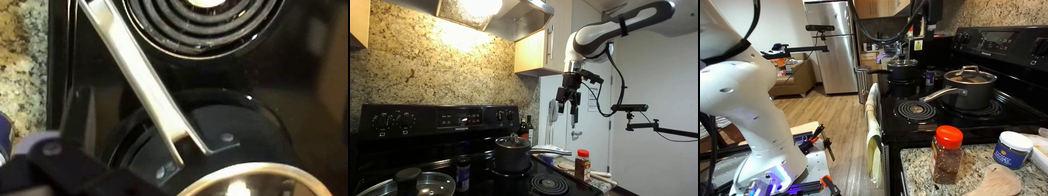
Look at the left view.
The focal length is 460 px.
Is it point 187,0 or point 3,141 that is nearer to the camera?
point 187,0

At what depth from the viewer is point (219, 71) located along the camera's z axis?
19.40 inches

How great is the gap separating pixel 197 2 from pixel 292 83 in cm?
15.4

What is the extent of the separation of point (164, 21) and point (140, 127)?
0.115m

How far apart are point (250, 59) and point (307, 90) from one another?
8.1 cm

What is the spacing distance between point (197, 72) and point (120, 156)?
0.122 meters

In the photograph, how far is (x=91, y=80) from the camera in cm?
46.6

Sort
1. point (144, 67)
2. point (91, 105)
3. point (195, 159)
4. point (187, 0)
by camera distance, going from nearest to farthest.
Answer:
point (91, 105) → point (144, 67) → point (195, 159) → point (187, 0)

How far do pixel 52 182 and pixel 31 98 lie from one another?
1.433 ft

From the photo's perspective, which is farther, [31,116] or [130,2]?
[31,116]

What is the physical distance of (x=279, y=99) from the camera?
0.524 meters

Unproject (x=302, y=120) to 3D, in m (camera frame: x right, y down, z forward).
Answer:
(0.145, 0.024, 0.544)

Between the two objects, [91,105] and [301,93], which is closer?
[91,105]

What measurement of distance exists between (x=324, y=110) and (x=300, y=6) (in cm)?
13.5

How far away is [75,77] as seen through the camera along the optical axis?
1.510 ft

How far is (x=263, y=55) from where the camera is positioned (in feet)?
1.616

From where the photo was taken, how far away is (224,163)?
38.8 cm

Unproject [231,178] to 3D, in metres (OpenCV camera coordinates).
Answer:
(0.045, 0.064, 0.381)

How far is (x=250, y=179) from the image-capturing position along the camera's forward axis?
15.27 inches

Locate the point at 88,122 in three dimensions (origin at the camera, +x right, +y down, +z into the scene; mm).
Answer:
(-25, 7, 134)

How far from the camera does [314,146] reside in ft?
1.864

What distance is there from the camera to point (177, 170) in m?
0.401

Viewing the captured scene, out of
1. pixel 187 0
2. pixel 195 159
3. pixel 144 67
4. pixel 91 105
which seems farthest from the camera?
pixel 187 0
